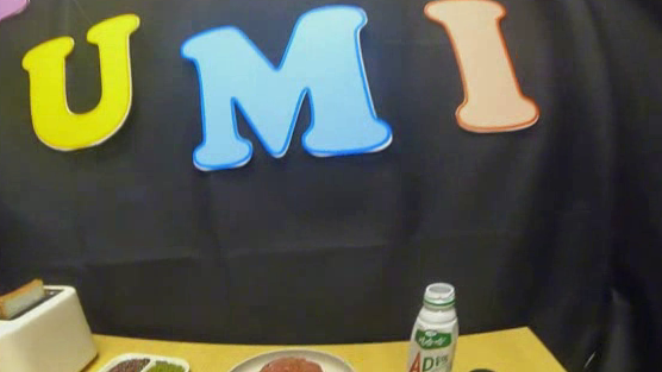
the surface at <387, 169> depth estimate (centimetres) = 67.0
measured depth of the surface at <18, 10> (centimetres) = 65.2
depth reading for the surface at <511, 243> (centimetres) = 66.4
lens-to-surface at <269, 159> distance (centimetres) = 68.1
